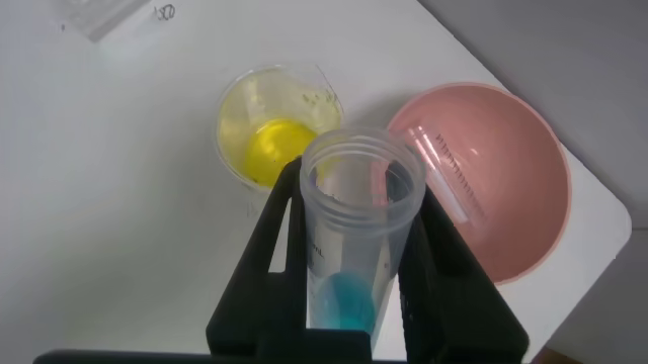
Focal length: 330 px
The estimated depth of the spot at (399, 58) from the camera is 32 cm.
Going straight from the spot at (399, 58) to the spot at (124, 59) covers 26 cm.
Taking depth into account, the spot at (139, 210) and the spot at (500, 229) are 31 cm apart.
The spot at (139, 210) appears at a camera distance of 28 cm.
